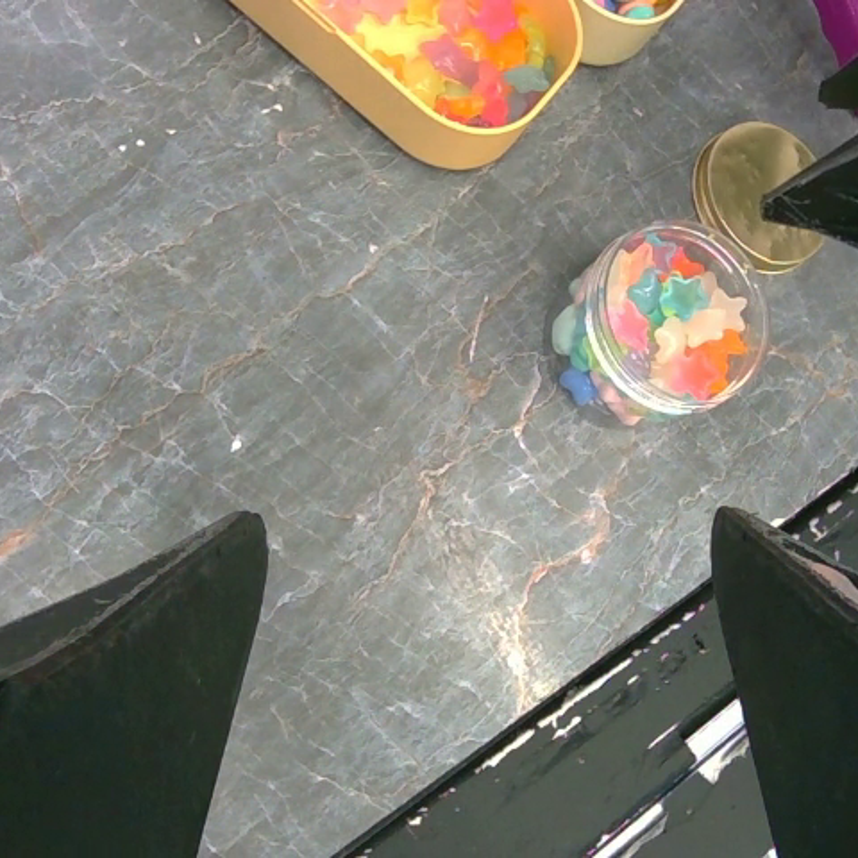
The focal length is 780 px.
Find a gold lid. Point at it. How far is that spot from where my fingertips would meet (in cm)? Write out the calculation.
Where the fingertips would meet: pixel (484, 528), depth: about 14.9 cm
Gold lid: pixel (753, 156), depth: about 41.6 cm
Forward = object depth - fingertip depth = 41.6 - 14.9 = 26.7 cm
Right of the fingertips: about 14.2 cm
Down from the fingertips: about -16.7 cm
Distance = sqrt(forward^2 + right^2 + down^2) = sqrt(26.7^2 + 14.2^2 + (-16.7)^2) = 34.5 cm
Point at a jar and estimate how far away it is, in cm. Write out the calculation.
Pixel: (658, 335)
Edges: (553, 342), (762, 300)
Size in the image = sqrt((762 - 553)^2 + (342 - 300)^2) = 213 px
Physical size: about 9.5 cm
Distance = focal length * physical size / size in the image = 780 * 9.5 / 213 = 34.8 cm
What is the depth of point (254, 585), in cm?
14.3
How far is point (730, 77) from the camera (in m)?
0.433
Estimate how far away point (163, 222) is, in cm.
31.5
